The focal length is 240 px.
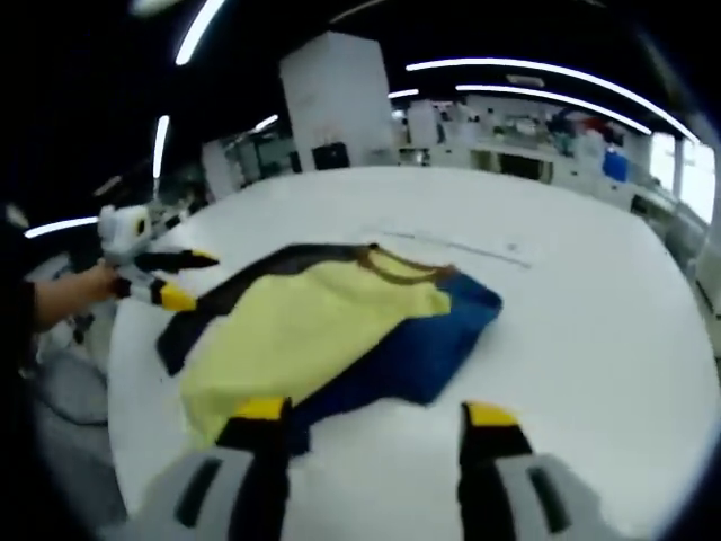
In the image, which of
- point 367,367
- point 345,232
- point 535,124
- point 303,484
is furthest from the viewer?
point 535,124

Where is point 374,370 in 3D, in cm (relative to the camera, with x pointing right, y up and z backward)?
(0.4, -6.5, -18.2)

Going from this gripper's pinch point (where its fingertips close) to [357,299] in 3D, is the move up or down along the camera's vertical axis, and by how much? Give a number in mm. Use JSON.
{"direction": "up", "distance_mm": 44}

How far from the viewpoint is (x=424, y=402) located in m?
0.160

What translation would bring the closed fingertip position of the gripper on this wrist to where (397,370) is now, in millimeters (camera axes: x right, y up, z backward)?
(10, -8, -48)

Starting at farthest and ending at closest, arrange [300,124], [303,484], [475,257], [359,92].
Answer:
[300,124], [359,92], [475,257], [303,484]

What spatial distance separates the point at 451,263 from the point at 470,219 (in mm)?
166

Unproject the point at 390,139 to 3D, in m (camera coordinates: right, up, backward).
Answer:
(0.211, 1.500, -2.024)

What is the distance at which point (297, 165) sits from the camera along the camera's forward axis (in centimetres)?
269.1

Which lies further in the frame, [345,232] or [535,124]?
[535,124]

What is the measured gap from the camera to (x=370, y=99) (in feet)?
6.777

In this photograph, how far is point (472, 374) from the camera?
0.171 meters

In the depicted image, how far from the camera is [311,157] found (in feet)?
7.982

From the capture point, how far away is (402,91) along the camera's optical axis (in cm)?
385.3

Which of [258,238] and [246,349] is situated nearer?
[246,349]

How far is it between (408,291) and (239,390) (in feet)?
0.603

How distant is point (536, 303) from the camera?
0.215m

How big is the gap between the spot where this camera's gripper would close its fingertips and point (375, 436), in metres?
0.053

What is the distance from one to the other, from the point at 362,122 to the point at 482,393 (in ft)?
9.050

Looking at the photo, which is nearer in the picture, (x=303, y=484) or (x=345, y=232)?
(x=303, y=484)

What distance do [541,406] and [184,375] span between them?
36.1 centimetres

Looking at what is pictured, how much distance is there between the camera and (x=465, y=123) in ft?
5.317

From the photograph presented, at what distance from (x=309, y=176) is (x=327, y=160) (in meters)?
1.276

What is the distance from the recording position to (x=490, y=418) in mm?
75

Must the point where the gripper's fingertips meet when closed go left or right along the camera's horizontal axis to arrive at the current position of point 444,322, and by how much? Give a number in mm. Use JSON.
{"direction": "right", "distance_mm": 50}

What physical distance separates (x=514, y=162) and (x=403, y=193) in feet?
8.451

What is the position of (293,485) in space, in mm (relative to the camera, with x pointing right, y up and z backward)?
(-53, -138, -117)
